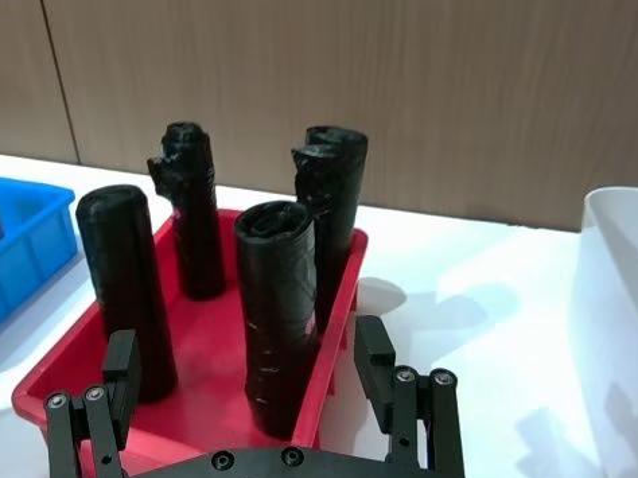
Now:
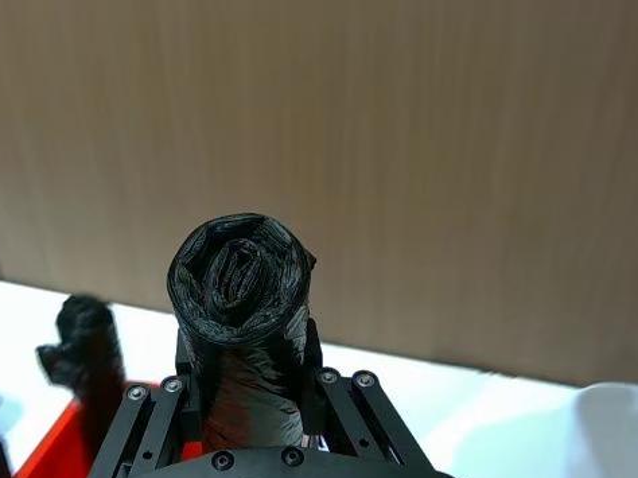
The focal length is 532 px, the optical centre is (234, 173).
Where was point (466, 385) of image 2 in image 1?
[494, 235]
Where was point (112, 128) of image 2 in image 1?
[189, 15]
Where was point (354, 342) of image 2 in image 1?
[396, 205]
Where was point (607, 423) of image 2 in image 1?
[610, 220]
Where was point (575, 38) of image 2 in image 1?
out of view
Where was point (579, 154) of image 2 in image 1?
[603, 16]
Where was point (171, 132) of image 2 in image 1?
[242, 16]
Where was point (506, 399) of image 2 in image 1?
[529, 244]
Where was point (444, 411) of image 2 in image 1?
[474, 251]
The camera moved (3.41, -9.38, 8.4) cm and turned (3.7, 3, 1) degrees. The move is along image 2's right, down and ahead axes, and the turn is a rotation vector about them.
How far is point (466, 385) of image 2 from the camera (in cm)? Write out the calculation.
Same point in image 1: (494, 235)
Lens distortion: small
Corrected for the turn = (494, 235) rotated by (-3.7, -3, -1) degrees = (464, 264)
Parallax in y = 264 - 385 = -121 px
Pixels from centre = 264 - 173 = 91 px
Depth = (focal length * move down - pixels from centre * move ahead) / parallax = (532 * (-9.38) - 91 * 8.4) / (-121) = (-4990.16 - 764.4) / (-121) = -5754.56 / (-121) = 47.6 cm
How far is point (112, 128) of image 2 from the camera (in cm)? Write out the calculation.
Same point in image 1: (189, 15)
Lens distortion: small
Corrected for the turn = (189, 15) rotated by (-3.7, -3, -1) degrees = (159, 52)
Parallax in y = 52 - 128 = -76 px
Pixels from centre = 52 - 173 = -121 px
Depth = (focal length * move down - pixels from centre * move ahead) / parallax = (532 * (-9.38) - (-121) * 8.4) / (-76) = (-4990.16 - (-1016.4)) / (-76) = -3973.76 / (-76) = 52.3 cm
